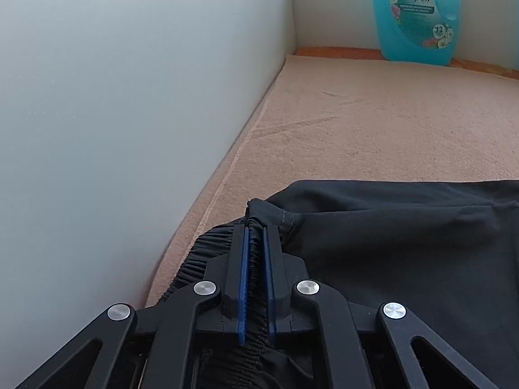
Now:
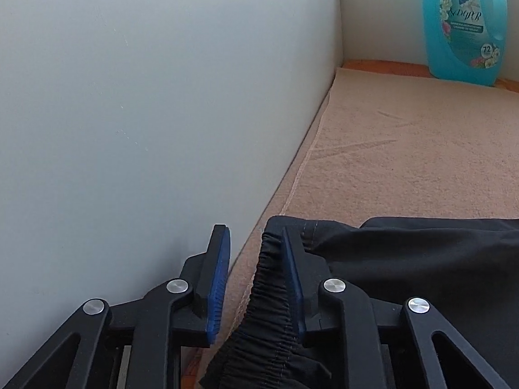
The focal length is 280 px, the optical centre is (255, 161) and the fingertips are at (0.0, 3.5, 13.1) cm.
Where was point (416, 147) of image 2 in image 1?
[359, 122]
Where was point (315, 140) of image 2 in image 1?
[257, 121]
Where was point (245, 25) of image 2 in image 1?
[176, 18]
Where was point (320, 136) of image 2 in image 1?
[263, 117]
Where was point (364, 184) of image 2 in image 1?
[302, 157]
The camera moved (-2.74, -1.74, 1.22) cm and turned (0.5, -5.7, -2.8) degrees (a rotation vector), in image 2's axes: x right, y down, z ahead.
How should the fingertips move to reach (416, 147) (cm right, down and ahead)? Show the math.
In image 1: (359, 122)
Lens distortion: too large to triangulate
Estimated depth ~ 24.6 cm
Right of the camera ~ 16.2 cm
Down from the camera ~ -1.4 cm
Offset = (right, down, depth) - fingertips = (16.2, -1.4, 24.6) - (0.0, 3.5, 13.1) = (16.2, -4.9, 11.5) cm
Between the fingers? no
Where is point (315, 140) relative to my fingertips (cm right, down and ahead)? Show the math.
In image 1: (257, 121)
Lens distortion: small
Without the rotation = (257, 121) rotated by (-0.5, 5.7, 2.8) degrees = (287, 124)
Shift in x = 287 - 315 = -28 px
Pixels from centre = 287 - 255 = 32 px
Depth = (focal length * move right - pixels from centre * move ahead) / shift = (280 * (-2.74) - 32 * 1.22) / (-28) = (-767.2 - 39.04) / (-28) = -806.24 / (-28) = 28.8 cm
Right of the camera = (x - centre x) * depth / focal length = (315 - 255) * 28.8 / 280 = 6.2 cm
Down from the camera = (y - centre y) * depth / focal length = (140 - 161) * 28.8 / 280 = -2.2 cm
Offset = (right, down, depth) - fingertips = (6.2, -2.2, 28.8) - (0.0, 3.5, 13.1) = (6.2, -5.7, 15.7) cm
Between the fingers? no
